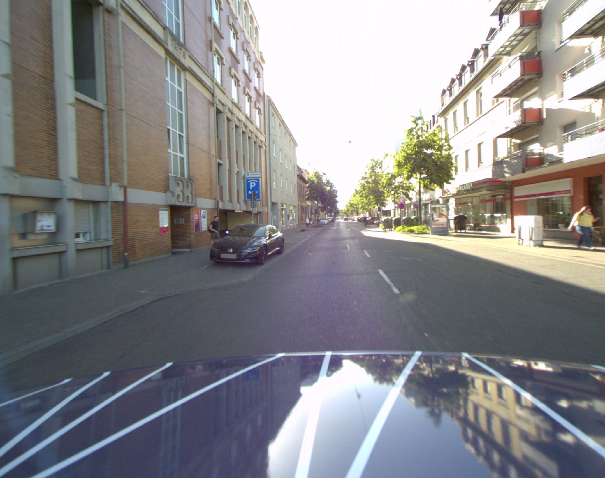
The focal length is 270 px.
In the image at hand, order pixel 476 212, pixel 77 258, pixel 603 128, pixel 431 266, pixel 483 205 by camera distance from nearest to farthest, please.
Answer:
pixel 77 258
pixel 431 266
pixel 603 128
pixel 483 205
pixel 476 212

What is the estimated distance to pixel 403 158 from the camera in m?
21.6

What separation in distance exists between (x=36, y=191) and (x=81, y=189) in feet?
3.48

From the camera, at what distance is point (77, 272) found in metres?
7.84

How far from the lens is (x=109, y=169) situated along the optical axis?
8.47 meters

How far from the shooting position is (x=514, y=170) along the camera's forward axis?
573 inches

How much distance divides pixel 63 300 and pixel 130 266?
2947 mm

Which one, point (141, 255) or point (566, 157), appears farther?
point (566, 157)

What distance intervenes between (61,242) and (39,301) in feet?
5.21

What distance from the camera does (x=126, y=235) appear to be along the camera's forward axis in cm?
919

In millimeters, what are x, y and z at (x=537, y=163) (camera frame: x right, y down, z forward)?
(13512, -4308, 13563)

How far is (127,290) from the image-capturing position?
723 centimetres

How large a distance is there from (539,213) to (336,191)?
183 ft

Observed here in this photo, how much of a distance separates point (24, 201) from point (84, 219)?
1.70 metres

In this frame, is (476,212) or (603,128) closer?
(603,128)

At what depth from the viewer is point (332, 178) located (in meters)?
70.8

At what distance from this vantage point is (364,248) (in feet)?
47.3

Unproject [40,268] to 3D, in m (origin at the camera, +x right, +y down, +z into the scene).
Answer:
(-6.07, 0.64, 6.99)

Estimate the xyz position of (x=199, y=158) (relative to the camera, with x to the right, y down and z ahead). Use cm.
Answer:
(-496, -397, 1342)

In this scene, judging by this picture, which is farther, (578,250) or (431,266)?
(578,250)

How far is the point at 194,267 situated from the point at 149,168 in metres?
3.97

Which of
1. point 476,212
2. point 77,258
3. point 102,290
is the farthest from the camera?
point 476,212

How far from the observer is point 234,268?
32.9 feet
